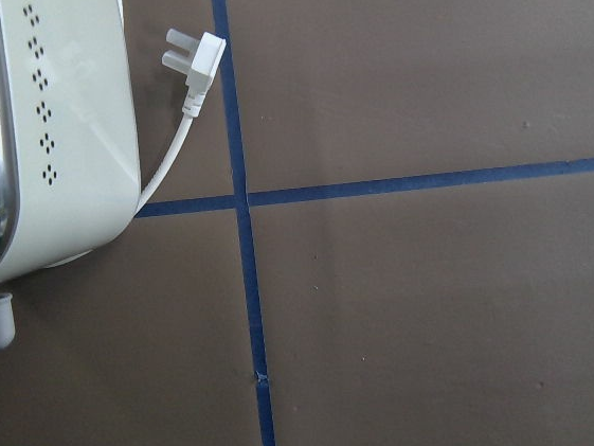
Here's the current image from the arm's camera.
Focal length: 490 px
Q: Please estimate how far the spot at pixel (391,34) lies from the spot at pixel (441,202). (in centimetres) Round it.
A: about 12 centimetres
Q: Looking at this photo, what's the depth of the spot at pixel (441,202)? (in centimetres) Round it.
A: about 36 centimetres
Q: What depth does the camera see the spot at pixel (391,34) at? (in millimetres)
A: about 345 millimetres
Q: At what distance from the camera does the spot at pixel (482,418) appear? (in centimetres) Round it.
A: about 37 centimetres
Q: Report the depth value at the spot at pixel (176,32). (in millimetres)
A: about 317 millimetres
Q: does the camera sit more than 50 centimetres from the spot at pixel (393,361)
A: no
